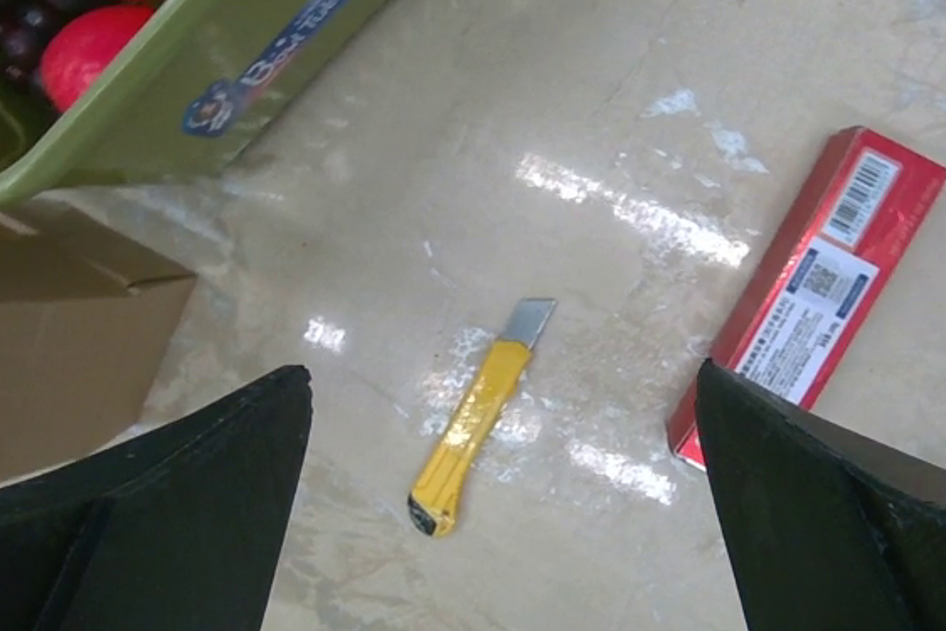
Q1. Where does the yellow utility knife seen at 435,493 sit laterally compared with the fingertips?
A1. left: 0.041m

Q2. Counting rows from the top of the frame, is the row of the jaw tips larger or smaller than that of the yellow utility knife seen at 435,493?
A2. smaller

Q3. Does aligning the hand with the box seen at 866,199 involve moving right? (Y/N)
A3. Y

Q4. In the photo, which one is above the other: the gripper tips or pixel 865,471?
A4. the gripper tips

